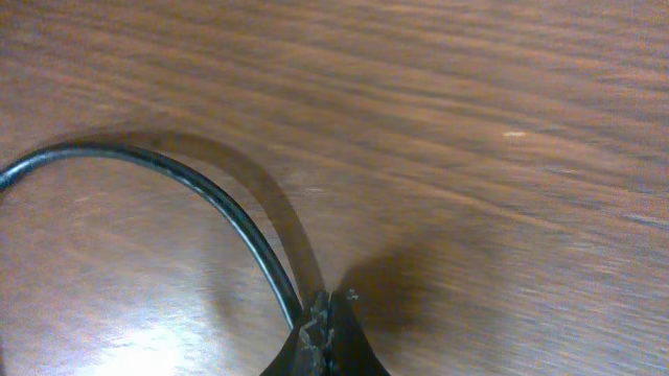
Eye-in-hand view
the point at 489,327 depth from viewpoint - 3.7 in.
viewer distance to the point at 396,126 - 4.1 in.
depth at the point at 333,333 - 2.7 in.
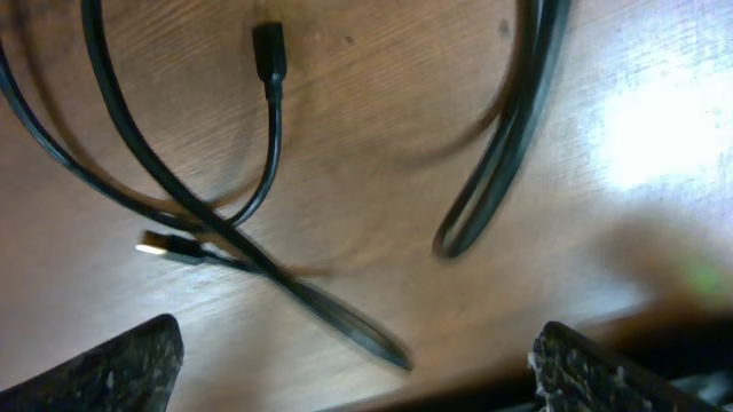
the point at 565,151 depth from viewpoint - 6.9 in.
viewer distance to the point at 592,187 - 7.3 in.
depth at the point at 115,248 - 8.5 in.
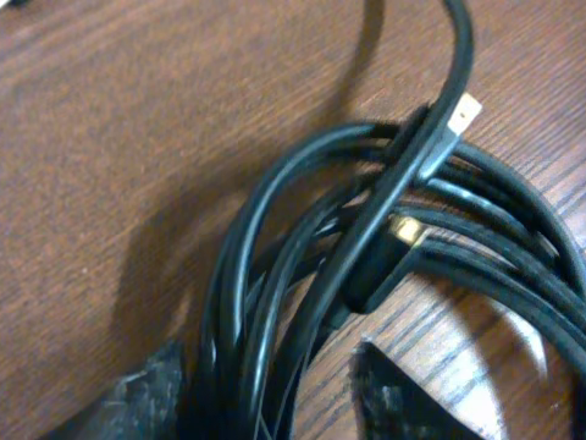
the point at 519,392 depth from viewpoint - 4.8 in.
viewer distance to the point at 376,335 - 4.8 in.
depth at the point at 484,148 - 5.8 in.
